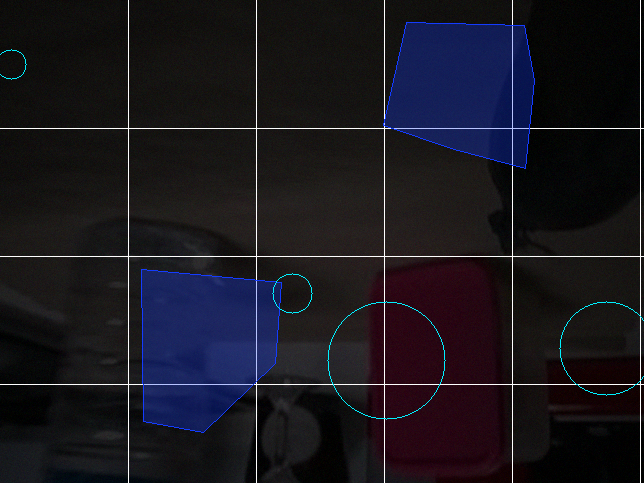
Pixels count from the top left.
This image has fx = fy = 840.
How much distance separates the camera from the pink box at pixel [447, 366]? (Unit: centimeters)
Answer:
35.1
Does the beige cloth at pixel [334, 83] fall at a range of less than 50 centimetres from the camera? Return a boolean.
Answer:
true
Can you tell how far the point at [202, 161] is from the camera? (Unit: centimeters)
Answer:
31.4
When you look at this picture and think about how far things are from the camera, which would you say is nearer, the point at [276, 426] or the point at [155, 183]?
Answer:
point at [155, 183]
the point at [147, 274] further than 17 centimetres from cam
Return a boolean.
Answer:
true
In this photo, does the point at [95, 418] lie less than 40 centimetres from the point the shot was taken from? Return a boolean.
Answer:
true
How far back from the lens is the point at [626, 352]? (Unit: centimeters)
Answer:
55.6
